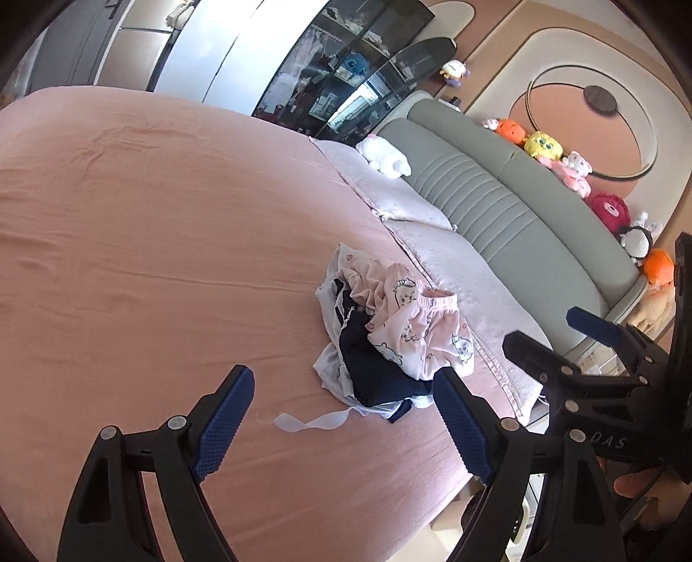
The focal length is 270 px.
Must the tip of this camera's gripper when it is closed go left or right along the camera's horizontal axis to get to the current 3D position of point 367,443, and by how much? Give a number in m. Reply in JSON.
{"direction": "right", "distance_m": 0.028}

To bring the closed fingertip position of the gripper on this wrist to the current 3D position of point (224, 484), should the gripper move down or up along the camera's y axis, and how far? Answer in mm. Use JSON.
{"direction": "down", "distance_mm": 116}

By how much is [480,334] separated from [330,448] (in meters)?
0.500

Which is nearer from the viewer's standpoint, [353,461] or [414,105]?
[353,461]

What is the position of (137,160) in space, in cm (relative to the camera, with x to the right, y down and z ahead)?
(-39.0, -25.6, 34.6)

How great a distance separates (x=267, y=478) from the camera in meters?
0.181

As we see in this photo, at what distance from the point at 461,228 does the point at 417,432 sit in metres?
0.905

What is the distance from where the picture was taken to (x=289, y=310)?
1.103 feet

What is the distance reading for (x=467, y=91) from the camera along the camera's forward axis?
1.098 meters

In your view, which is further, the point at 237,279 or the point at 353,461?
the point at 237,279

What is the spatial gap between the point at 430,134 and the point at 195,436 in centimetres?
148.4

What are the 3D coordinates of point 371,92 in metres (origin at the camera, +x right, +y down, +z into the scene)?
(0.236, -1.634, 1.691)

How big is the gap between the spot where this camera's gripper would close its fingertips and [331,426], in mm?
159

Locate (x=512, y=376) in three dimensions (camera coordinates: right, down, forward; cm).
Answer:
(42.9, 20.5, 55.1)

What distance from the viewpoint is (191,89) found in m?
1.132

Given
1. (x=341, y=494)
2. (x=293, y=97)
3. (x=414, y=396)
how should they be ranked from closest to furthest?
(x=341, y=494), (x=414, y=396), (x=293, y=97)

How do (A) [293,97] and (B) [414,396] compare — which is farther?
(A) [293,97]

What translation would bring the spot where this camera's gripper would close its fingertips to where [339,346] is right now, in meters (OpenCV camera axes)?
(-0.004, 0.027, 0.186)

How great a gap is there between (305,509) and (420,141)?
4.718 ft

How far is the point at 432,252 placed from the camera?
73.8 cm

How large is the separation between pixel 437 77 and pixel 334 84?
2.650 feet

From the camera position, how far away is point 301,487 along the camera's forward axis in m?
0.190

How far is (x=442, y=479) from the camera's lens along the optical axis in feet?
0.878

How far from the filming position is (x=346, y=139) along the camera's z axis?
6.578ft

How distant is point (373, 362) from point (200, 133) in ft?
2.358

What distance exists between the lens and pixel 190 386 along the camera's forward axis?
0.655 feet

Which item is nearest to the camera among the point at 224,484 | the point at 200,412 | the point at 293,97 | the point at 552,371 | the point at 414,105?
the point at 200,412
